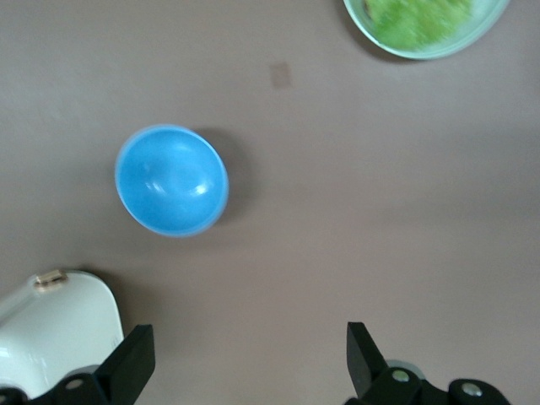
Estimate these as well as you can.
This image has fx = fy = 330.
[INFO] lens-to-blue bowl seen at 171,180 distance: 43.9 centimeters
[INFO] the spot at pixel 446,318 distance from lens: 50.6 centimeters
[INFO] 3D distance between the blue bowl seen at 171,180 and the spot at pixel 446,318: 46.3 centimeters
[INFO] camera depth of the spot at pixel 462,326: 51.0 centimeters
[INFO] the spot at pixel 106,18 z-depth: 39.4 centimeters
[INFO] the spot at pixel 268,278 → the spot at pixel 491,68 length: 40.6 centimeters
